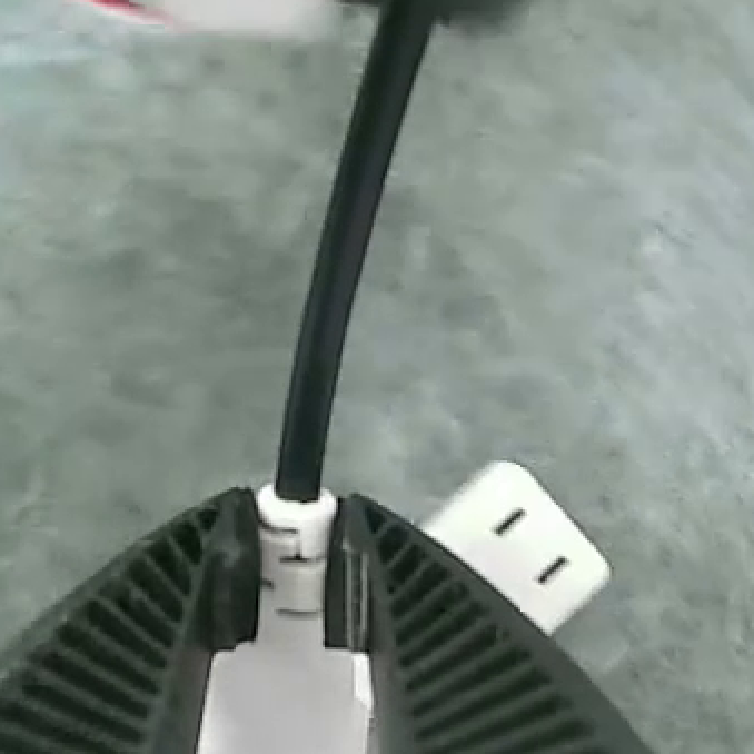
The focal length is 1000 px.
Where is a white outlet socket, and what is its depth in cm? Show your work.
Location: (519, 541)
Opposite edges: (462, 488), (582, 607)
Span in the image = √((582 - 462)² + (607 - 488)²) = 169 px
Real span ≈ 3.2 cm
Depth = focal length × real span / span in the image = 1000 × 3.2 / 169 = 18.9 cm
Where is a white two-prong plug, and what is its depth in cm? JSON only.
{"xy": [281, 683], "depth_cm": 14.1}
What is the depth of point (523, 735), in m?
0.09
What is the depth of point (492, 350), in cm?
22.3
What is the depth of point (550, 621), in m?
0.19
